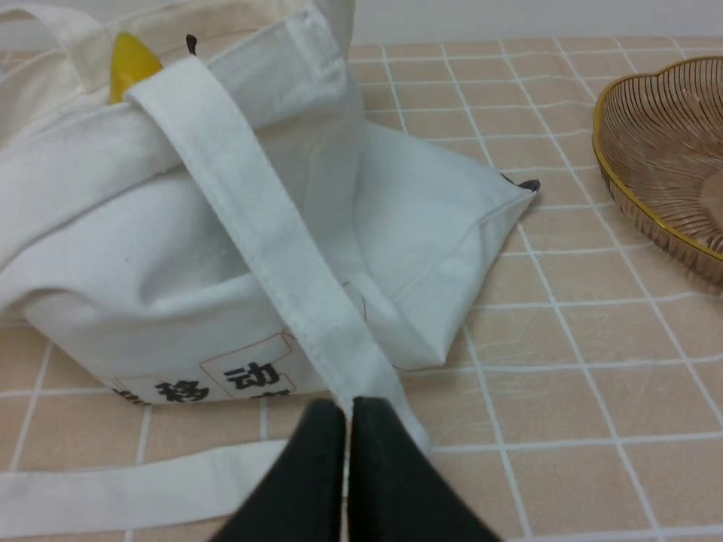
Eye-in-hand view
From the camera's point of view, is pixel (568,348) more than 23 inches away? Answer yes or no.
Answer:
No
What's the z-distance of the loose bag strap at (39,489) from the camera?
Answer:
About 24.4 centimetres
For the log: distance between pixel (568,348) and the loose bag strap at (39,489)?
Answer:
About 22.5 centimetres
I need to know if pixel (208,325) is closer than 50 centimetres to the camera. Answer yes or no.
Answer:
Yes
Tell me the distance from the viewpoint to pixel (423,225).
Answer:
About 34.6 centimetres
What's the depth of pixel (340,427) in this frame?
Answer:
About 10.2 centimetres
